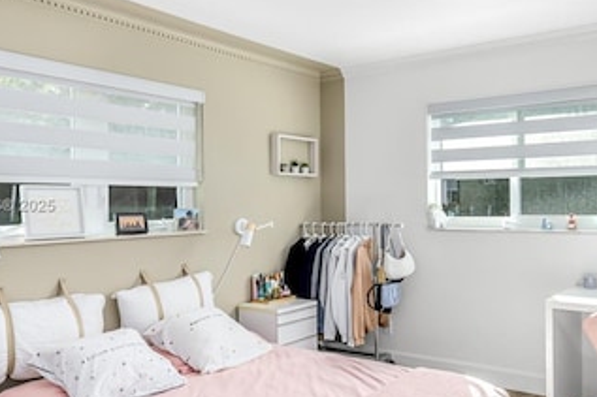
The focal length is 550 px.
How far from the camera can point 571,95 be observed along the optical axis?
350 centimetres

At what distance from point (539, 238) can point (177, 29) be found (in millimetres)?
2908

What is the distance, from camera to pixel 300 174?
4.82 metres

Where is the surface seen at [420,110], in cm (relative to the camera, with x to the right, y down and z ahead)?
(102, -73, 441)

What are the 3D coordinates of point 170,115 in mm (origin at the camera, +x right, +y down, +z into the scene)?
(-820, -559, 4000)

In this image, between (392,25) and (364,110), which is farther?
(364,110)

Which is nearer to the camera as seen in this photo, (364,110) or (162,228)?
(162,228)

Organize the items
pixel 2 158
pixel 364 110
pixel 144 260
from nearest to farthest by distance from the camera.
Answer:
pixel 2 158, pixel 144 260, pixel 364 110

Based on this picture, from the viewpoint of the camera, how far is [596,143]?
3.41 metres

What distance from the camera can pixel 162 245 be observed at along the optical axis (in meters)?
3.94

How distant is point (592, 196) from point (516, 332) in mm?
1141

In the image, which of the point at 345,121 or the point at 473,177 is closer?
the point at 473,177

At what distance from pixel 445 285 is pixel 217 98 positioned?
225cm

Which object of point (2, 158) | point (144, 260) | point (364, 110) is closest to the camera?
point (2, 158)

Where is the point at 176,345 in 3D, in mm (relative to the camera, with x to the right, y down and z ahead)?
(-670, 854, 3383)

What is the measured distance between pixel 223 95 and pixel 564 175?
2575 mm

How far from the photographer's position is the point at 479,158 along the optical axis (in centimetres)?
404

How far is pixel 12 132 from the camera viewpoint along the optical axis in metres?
3.30

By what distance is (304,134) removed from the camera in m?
4.94

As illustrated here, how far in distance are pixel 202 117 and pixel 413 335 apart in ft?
7.79

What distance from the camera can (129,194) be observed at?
3833 millimetres

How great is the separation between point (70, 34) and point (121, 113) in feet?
1.67

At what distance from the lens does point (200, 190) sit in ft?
13.6
